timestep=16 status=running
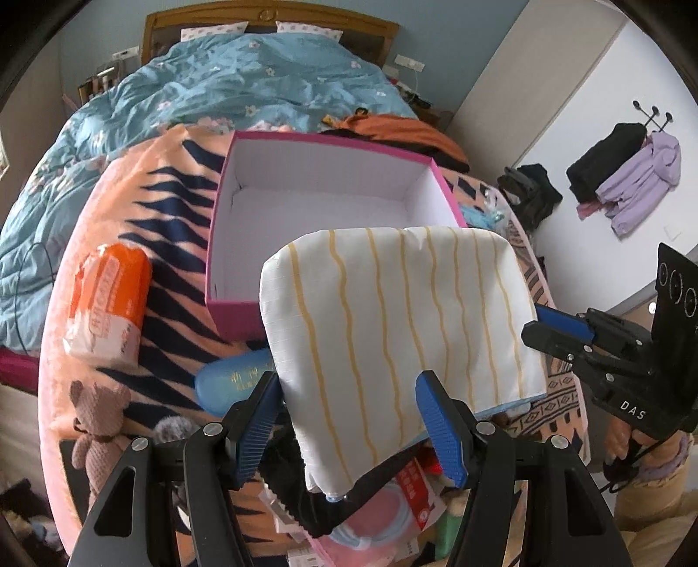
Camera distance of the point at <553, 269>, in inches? 51.7
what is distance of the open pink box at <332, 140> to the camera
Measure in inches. 11.9
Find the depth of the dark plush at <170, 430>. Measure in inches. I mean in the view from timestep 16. 7.1
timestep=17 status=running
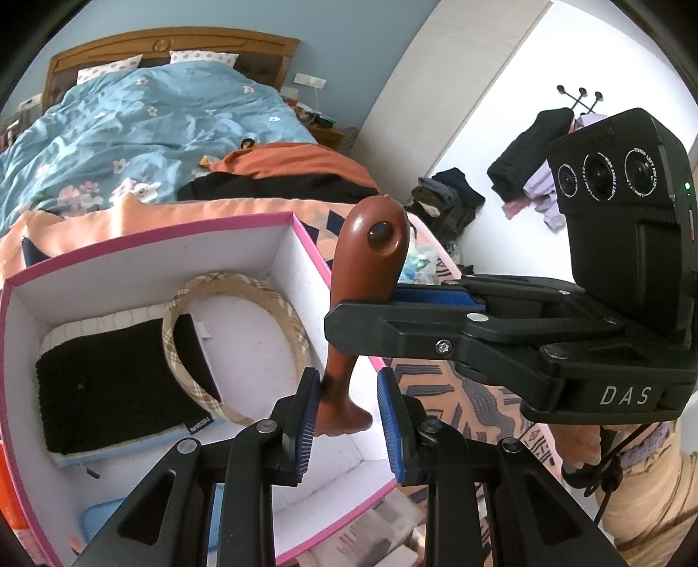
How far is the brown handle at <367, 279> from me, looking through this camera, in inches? 3.5
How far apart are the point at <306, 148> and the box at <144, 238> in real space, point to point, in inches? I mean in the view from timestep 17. 24.9
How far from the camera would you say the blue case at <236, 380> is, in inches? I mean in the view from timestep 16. 8.8
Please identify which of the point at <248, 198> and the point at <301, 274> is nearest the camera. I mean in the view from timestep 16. point at <301, 274>
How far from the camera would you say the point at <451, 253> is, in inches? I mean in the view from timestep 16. 5.9
